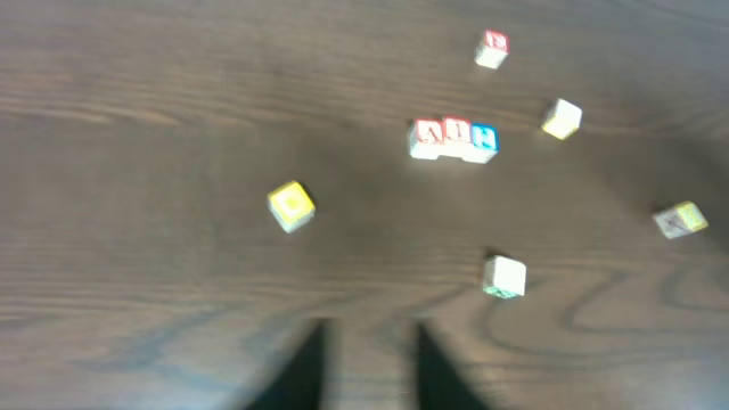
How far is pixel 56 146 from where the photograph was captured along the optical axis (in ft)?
1.095

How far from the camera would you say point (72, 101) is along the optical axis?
1.153 ft

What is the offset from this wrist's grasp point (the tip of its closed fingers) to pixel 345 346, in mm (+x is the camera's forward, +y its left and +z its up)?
(230, 18, -91)

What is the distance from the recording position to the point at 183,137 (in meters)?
0.363

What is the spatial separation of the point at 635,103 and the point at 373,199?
1.394 feet

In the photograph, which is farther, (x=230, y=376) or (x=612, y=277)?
(x=612, y=277)

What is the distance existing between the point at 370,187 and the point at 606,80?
1.323 feet

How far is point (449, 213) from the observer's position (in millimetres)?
396

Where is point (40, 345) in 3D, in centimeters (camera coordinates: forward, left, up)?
(27.9, 24.9, -10.7)

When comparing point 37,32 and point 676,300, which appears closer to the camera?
point 37,32

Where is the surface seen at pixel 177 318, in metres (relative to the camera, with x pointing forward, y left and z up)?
(0.305, 0.158, -0.094)

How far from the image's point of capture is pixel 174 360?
11.58 inches

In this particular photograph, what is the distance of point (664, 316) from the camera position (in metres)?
0.406

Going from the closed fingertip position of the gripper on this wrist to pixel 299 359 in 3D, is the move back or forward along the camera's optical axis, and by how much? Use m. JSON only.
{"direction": "back", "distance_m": 0.024}

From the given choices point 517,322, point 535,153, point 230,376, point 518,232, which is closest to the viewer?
point 230,376

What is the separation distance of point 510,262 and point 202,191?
301mm

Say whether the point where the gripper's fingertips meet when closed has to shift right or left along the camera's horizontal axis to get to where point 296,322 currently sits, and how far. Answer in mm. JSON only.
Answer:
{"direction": "left", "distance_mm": 61}

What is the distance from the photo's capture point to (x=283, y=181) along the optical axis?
1.209ft

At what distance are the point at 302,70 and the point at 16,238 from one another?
306 millimetres

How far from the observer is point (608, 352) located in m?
0.376

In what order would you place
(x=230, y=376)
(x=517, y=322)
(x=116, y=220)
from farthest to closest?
(x=517, y=322), (x=116, y=220), (x=230, y=376)

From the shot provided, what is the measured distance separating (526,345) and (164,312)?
13.12 inches

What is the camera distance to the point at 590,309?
0.390m

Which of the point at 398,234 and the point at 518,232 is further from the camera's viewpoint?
the point at 518,232

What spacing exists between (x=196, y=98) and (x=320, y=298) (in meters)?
0.241

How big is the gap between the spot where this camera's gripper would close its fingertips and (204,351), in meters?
0.259

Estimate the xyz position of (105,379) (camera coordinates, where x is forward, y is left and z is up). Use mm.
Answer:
(280, 201, -133)
